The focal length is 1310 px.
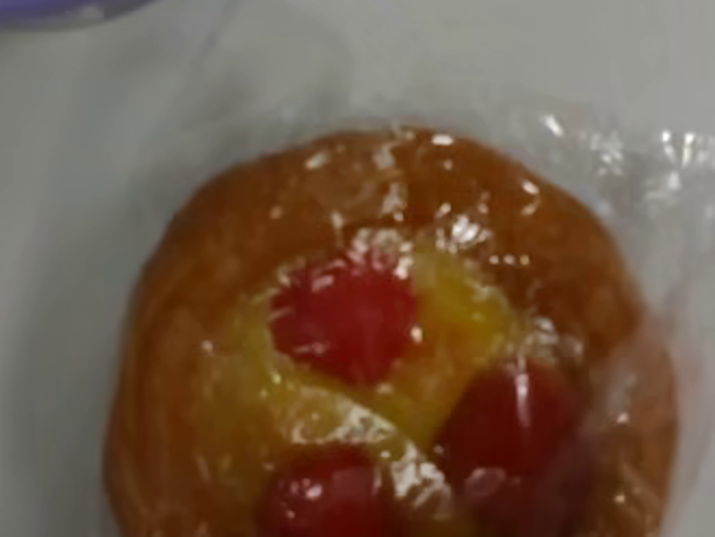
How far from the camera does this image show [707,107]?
0.19 meters

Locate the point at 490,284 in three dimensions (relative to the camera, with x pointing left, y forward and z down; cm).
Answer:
(-1.6, 16.2, 0.2)

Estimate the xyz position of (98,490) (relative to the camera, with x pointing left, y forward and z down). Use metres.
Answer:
(0.036, 0.187, 0.031)

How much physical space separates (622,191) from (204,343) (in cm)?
6.7

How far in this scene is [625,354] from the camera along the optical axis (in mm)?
164

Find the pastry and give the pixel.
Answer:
(388, 425)

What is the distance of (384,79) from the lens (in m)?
0.19

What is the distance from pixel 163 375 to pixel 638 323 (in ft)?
0.20

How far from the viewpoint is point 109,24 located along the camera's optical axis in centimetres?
18.5

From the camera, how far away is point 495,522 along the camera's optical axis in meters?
0.16

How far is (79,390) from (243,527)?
4.0 cm

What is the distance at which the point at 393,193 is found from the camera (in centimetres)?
16.2

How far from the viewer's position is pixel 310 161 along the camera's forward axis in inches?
6.39

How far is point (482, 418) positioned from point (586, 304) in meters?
0.02

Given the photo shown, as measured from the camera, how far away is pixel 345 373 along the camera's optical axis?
0.16 meters
